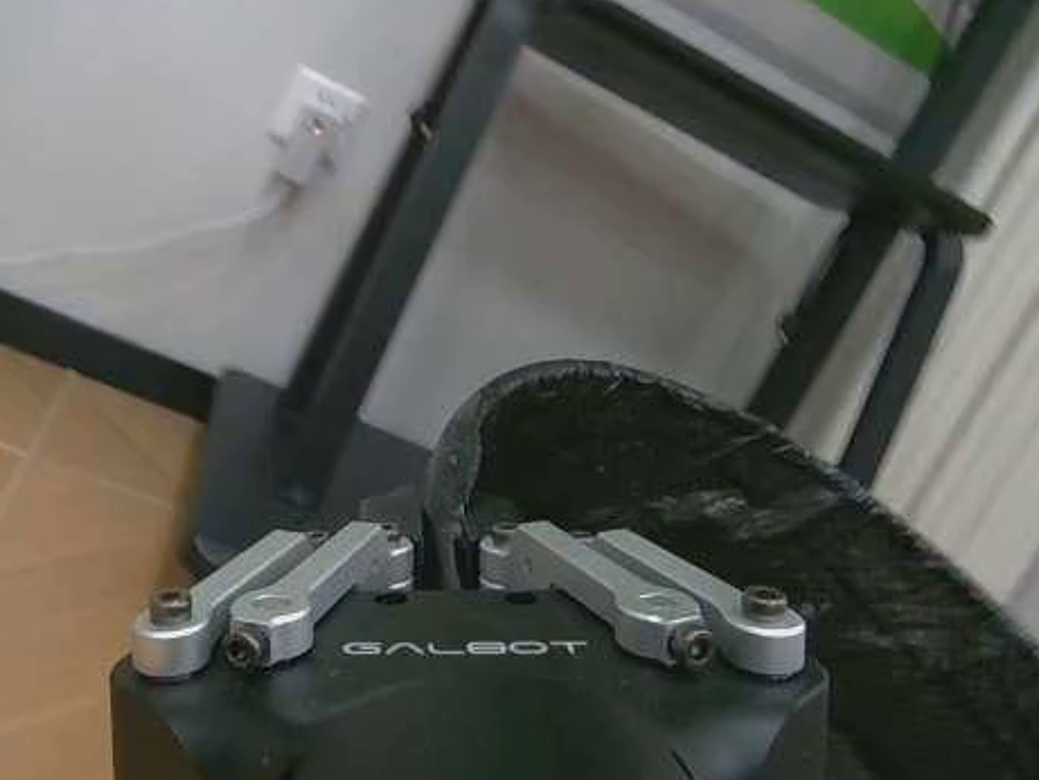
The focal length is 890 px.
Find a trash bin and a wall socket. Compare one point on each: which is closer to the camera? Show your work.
Trash bin: pixel (961, 731), depth ≈ 26.6 cm
Wall socket: pixel (309, 127), depth ≈ 99.2 cm
Depths: 26.6 < 99.2
Closer: trash bin
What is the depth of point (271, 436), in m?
0.909
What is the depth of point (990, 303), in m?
1.054
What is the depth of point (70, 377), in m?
1.033
